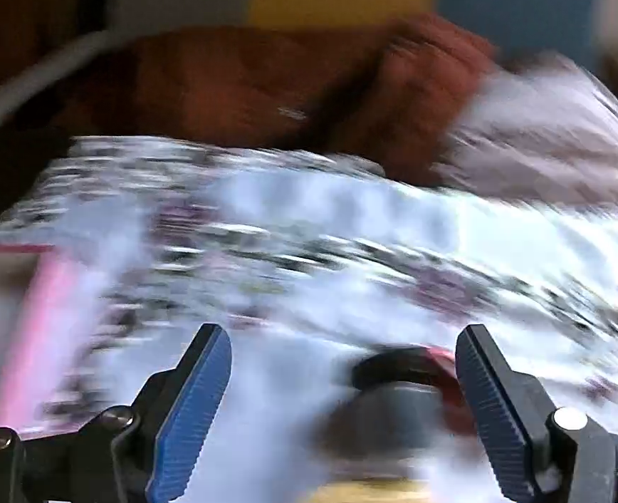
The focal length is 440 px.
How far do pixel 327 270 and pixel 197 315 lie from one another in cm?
10.5

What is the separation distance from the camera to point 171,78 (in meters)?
0.66

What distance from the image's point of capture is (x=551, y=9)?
68.7 centimetres

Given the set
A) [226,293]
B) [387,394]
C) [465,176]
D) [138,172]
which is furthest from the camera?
[465,176]

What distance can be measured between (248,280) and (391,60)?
41.4 cm

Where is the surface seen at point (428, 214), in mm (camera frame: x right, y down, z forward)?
(110, -34, 393)

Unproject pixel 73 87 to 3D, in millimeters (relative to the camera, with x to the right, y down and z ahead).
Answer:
(-521, -343, 808)

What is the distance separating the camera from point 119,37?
89.2 centimetres

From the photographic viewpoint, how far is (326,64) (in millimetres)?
639

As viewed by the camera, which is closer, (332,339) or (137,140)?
(332,339)

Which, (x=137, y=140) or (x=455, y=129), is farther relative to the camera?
(x=455, y=129)

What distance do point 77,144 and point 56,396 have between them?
11.96 inches

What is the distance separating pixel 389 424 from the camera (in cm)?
21.6

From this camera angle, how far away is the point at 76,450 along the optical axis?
0.226 ft

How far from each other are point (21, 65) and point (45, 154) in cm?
103.3

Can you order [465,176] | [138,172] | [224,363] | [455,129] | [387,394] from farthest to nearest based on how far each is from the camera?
[455,129] > [465,176] > [138,172] > [387,394] > [224,363]

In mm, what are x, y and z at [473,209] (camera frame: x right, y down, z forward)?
(159, -39, 403)

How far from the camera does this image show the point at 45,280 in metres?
0.27

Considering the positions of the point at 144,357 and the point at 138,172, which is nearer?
the point at 144,357

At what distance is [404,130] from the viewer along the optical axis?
1.879 feet

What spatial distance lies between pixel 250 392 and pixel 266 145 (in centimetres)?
40.7

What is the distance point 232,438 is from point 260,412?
0.079ft

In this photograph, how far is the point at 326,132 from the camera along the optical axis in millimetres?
603
